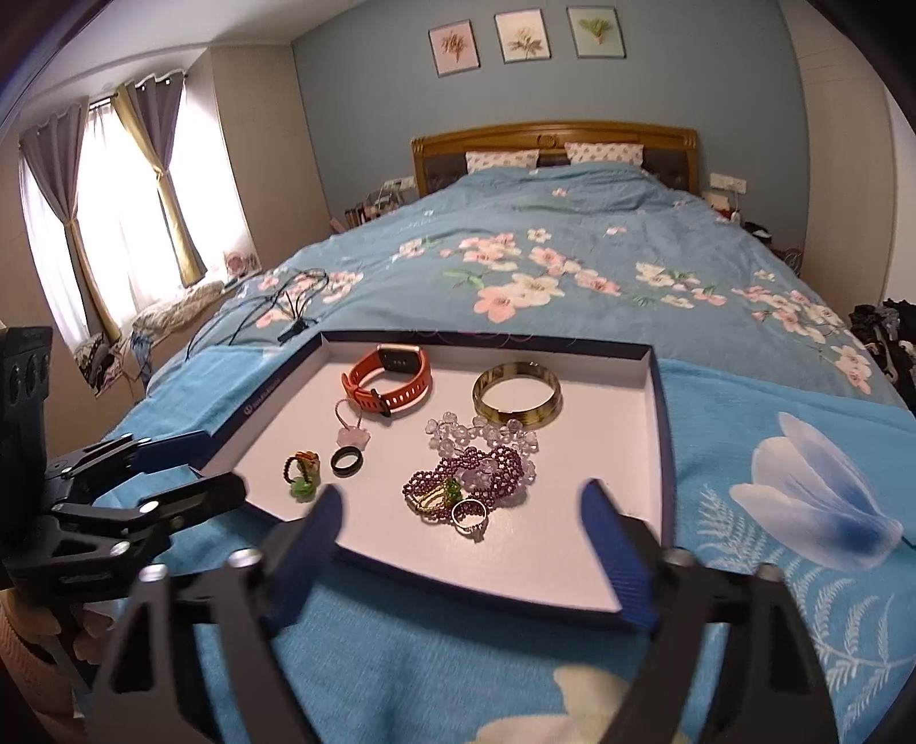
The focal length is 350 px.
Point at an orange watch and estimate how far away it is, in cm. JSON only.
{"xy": [395, 357], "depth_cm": 28.2}
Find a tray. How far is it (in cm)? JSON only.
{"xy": [532, 561], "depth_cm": 15.3}
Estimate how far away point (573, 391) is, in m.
0.242
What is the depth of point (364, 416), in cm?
25.7
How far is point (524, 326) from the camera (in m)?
0.448
